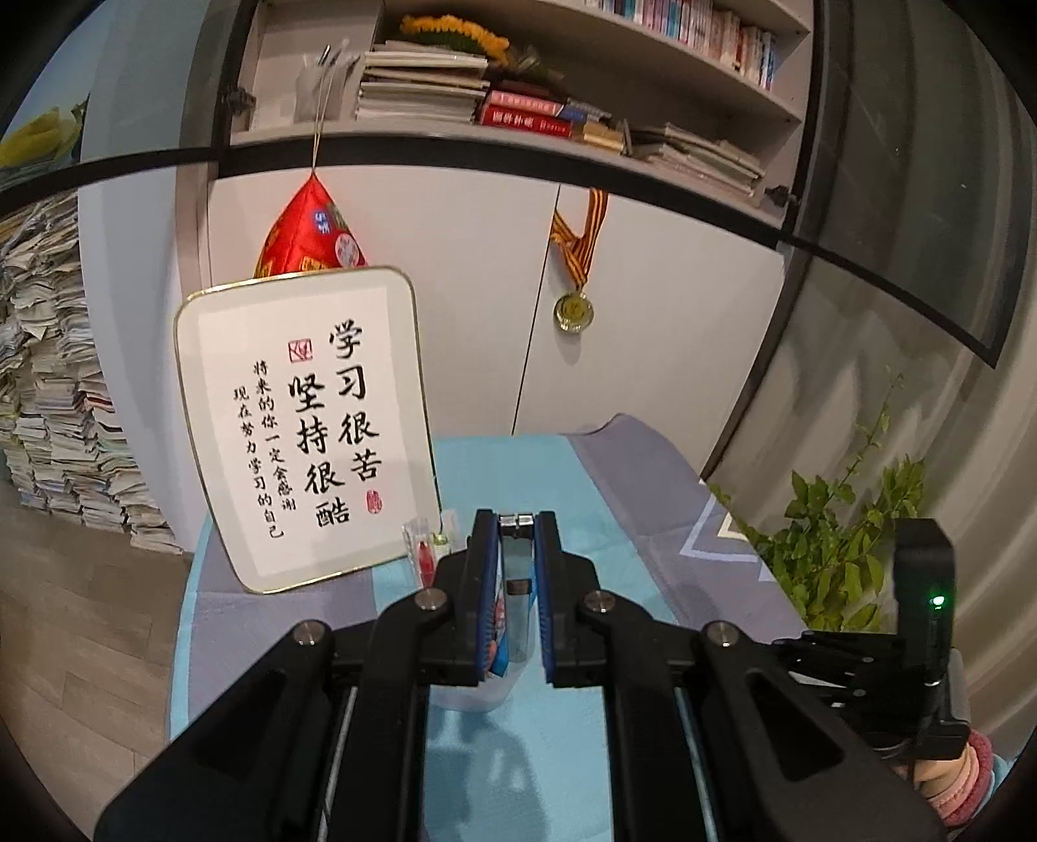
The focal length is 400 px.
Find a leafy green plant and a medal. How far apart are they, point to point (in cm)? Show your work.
Leafy green plant: at (826, 559), depth: about 53.0 cm
Medal: at (574, 311), depth: about 61.0 cm
Difference across the image: about 63.4 cm
Depth difference = 61.0 - 53.0 = 8.0 cm
Distance = sqrt(difference across the image^2 + depth difference^2) = sqrt(63.4^2 + 8.0^2) = 63.9 cm
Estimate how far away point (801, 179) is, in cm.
54.6
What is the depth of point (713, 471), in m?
1.020
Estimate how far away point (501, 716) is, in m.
0.227
